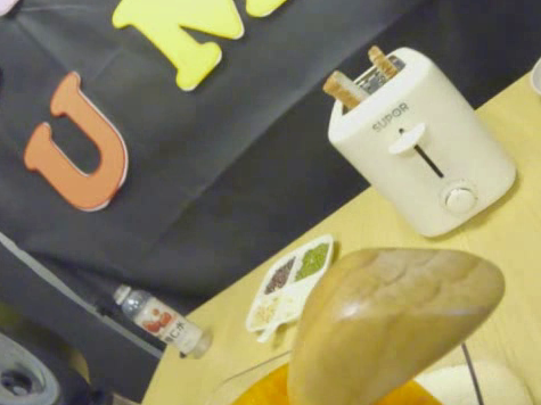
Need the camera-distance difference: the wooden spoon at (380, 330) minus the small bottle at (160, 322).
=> -50.9 cm.
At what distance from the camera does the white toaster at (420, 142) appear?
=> 29.9 cm.
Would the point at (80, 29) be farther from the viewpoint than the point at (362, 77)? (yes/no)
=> Yes.
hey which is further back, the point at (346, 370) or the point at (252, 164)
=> The point at (252, 164).
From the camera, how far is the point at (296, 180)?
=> 72.2 cm.
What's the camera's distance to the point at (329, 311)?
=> 7.6 cm.
